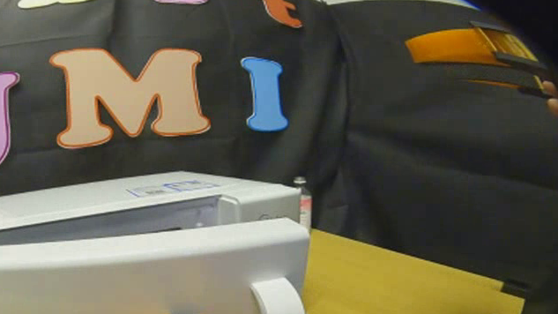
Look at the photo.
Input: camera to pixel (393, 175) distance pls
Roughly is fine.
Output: about 938 mm
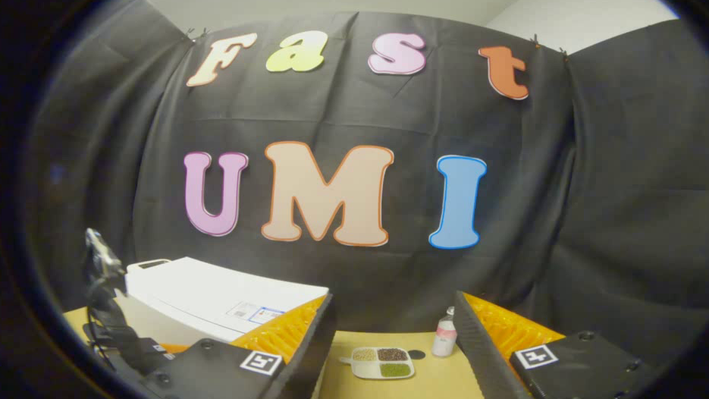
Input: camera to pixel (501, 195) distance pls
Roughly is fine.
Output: about 648 mm
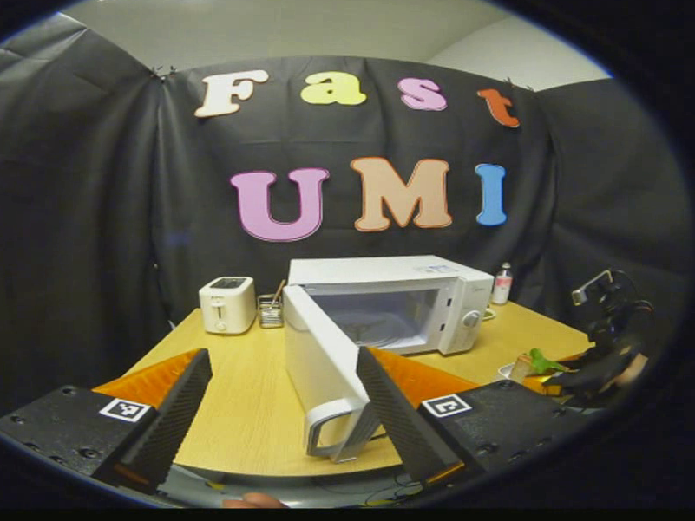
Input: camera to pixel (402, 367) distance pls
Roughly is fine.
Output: about 126 mm
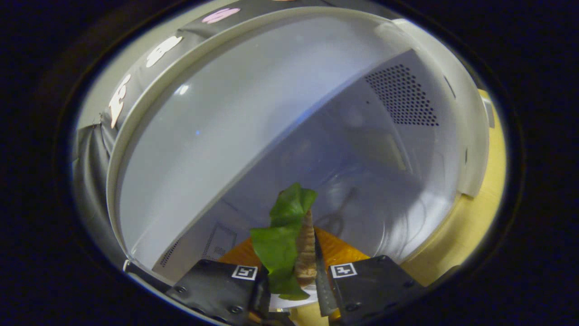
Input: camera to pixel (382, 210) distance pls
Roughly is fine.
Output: about 164 mm
